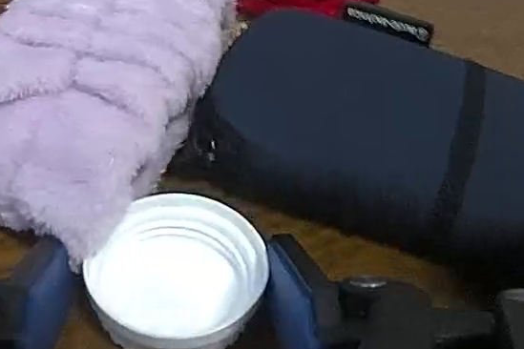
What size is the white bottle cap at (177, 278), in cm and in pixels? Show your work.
Actual span ≈ 3.8 cm
Edge pixels: (121, 348), (233, 210)
Span in the image = sqrt((233 - 121)^2 + (348 - 210)^2) = 178 px
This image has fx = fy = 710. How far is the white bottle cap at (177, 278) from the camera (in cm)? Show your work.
Distance from the camera = focal length * actual span / span in the image = 710 * 3.8 / 178 = 15.2 cm
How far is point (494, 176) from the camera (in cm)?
16.2
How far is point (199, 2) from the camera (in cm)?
19.2
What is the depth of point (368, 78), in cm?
19.0
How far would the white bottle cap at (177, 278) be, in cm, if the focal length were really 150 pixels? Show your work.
Distance from the camera = focal length * actual span / span in the image = 150 * 3.8 / 178 = 3.2 cm
